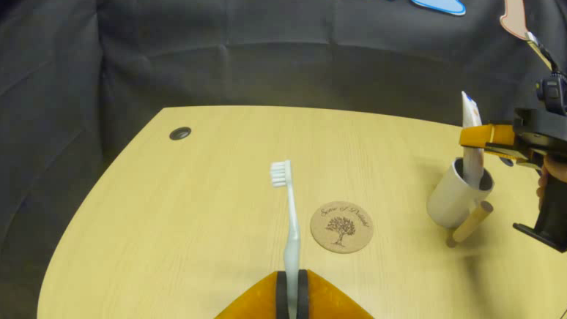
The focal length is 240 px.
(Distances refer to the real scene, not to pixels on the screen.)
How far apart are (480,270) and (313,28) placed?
0.785 metres

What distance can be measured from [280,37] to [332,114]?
0.319 m

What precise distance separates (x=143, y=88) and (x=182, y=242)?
2.551 feet

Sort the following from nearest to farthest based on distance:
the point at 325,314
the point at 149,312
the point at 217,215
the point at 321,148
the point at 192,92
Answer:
the point at 325,314
the point at 149,312
the point at 217,215
the point at 321,148
the point at 192,92

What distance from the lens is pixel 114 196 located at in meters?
0.393

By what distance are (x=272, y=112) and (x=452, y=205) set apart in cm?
51.4

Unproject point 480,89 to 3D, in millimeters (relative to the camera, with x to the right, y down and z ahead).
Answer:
(691, -308, 578)

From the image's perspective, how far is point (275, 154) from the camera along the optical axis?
49.1cm

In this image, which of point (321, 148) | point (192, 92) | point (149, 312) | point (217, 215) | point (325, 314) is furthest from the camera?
point (192, 92)

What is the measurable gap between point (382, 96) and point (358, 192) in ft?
1.529

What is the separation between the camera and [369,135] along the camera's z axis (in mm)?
552

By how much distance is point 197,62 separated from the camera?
70.8 centimetres

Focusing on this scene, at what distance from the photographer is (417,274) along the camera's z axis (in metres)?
0.264

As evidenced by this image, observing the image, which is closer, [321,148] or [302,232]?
[302,232]

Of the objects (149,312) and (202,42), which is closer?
(149,312)

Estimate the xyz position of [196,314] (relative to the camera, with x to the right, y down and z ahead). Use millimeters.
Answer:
(-116, 223, 224)

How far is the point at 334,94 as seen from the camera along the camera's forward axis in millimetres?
722

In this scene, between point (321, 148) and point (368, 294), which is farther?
point (321, 148)

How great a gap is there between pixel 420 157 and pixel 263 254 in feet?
1.407

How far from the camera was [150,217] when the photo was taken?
1.158 feet

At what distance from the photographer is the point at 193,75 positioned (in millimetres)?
740

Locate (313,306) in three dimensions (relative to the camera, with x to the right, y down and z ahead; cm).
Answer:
(1.3, 7.6, 8.7)

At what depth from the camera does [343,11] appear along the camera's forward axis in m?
0.553
